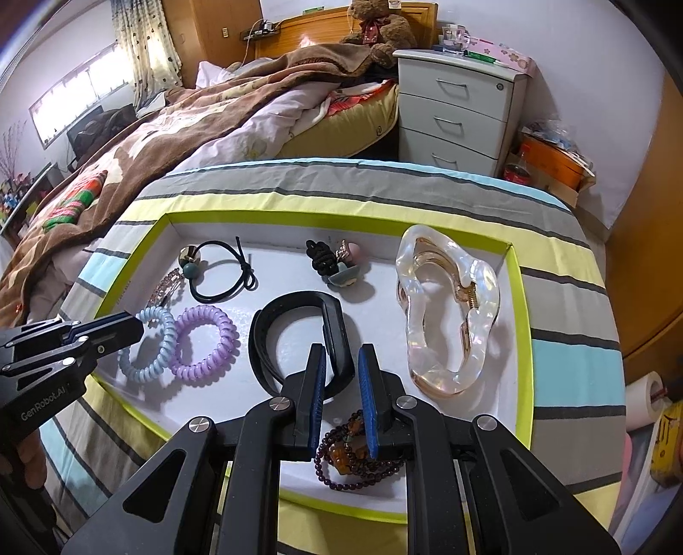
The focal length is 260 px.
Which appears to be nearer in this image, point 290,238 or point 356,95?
point 290,238

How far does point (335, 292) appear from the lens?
0.163 m

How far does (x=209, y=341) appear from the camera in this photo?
0.151m

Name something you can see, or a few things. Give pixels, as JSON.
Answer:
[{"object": "black bracelet", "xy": [298, 333]}, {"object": "bead bracelet", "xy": [354, 461]}]

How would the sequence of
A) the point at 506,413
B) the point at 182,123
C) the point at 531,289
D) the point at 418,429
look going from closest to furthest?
the point at 418,429, the point at 506,413, the point at 531,289, the point at 182,123

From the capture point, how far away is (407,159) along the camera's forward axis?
2.984 feet

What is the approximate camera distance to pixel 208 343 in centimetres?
15.0

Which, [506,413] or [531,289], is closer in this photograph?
[506,413]

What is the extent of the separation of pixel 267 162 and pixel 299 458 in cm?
30.0

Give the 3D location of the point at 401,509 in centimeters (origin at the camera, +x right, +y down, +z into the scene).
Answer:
(2.9, 10.3, 8.6)

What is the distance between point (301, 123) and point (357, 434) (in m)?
0.737

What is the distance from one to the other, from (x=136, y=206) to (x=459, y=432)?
0.428 meters

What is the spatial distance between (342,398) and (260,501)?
8.8cm

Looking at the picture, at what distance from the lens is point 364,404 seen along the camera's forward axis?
0.087 meters

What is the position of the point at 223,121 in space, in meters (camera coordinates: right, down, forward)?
(-0.344, -0.491, 0.609)

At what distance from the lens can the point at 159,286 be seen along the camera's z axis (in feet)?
0.588

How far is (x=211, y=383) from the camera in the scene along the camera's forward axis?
135 mm

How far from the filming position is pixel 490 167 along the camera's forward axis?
0.700 meters
